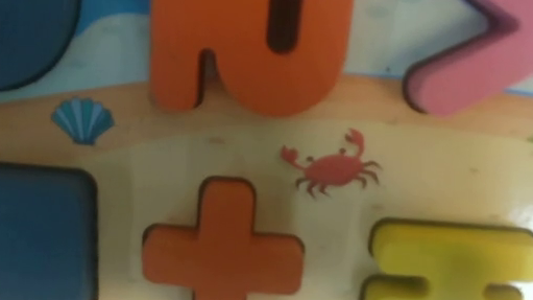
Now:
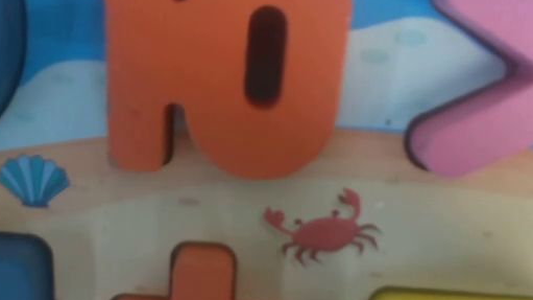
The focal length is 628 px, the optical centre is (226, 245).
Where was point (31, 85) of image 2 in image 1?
[84, 35]
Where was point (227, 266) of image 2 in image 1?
[248, 197]
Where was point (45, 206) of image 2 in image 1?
[92, 144]
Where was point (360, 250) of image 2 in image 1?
[363, 184]
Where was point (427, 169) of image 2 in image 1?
[421, 111]
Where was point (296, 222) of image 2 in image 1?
[308, 159]
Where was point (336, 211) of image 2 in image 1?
[343, 149]
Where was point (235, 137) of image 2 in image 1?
[258, 79]
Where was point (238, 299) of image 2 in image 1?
[256, 229]
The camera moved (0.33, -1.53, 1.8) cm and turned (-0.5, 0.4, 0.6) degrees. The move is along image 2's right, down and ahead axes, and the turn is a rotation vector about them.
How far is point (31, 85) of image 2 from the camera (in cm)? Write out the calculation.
Match in image 1: (84, 35)
Lens distortion: small
Without the rotation = (84, 35) rotated by (0.5, -0.4, -0.6) degrees = (77, 30)
Parallax in y = 30 − 85 = -55 px
Pixels from centre = 30 − 245 = -215 px
Depth = (focal length × move down − pixels from centre × move ahead) ÷ parallax = (628 × (-1.53) − (-215) × 1.8) ÷ (-55) = (-960.84 − (-387)) ÷ (-55) = -573.84 ÷ (-55) = 10.4 cm
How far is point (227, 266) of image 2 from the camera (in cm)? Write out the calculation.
Match in image 1: (248, 197)
Lens distortion: small
Without the rotation = (248, 197) rotated by (0.5, -0.4, -0.6) degrees = (243, 191)
Parallax in y = 191 − 266 = -75 px
Pixels from centre = 191 − 245 = -54 px
Depth = (focal length × move down − pixels from centre × move ahead) ÷ parallax = (628 × (-1.53) − (-54) × 1.8) ÷ (-75) = (-960.84 − (-97.2)) ÷ (-75) = -863.64 ÷ (-75) = 11.5 cm
